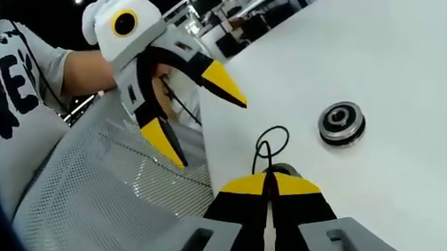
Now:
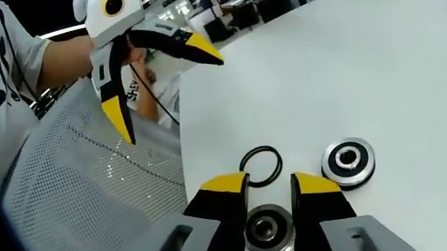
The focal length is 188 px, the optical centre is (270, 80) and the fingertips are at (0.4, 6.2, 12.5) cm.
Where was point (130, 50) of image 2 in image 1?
[157, 65]
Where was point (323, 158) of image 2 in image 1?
[319, 120]
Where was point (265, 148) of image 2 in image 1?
[276, 127]
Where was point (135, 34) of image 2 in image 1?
[156, 50]
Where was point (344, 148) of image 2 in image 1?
[336, 109]
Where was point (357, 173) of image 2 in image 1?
[347, 127]
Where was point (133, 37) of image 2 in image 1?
[156, 53]
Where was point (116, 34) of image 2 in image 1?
[136, 52]
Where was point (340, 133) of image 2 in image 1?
[335, 103]
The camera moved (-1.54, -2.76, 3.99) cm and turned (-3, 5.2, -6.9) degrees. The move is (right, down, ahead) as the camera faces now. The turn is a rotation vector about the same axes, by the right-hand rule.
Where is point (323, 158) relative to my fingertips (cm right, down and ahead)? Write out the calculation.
In image 1: (319, 120)
Lens distortion: too large to triangulate
Depth by eye ≈ 13.5 cm
Right of the camera ≈ 4.2 cm
Down from the camera ≈ 6.2 cm
Offset = (right, down, depth) - fingertips = (4.2, 6.2, 13.5) - (0.4, 6.2, 12.5) = (3.8, 0.0, 1.0) cm
Between the fingers? maybe
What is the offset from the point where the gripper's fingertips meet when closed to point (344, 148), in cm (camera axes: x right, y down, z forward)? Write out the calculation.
In image 1: (336, 109)
Lens distortion: too large to triangulate
Depth by eye ≈ 13.1 cm
Right of the camera ≈ 5.8 cm
Down from the camera ≈ 5.3 cm
Offset = (right, down, depth) - fingertips = (5.8, 5.3, 13.1) - (0.4, 6.2, 12.5) = (5.4, -0.9, 0.6) cm
Between the fingers? no
